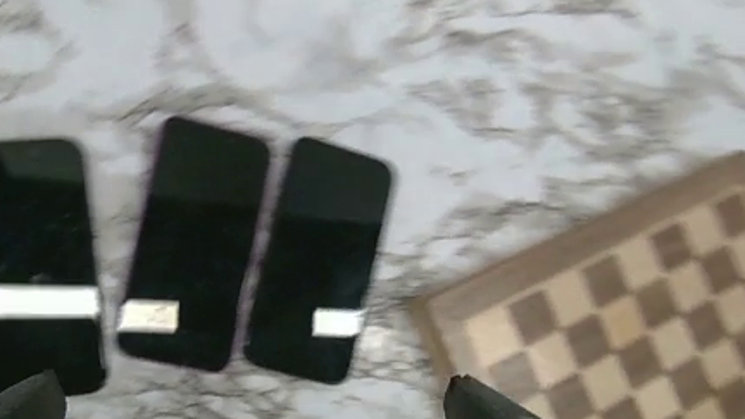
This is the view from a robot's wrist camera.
With the gripper at the image centre, which of its sides is more likely to bump the chessboard at (x=654, y=330), right or left?
right
If this photo were mirrored left to right, would the black phone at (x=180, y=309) end up on the right half?
yes
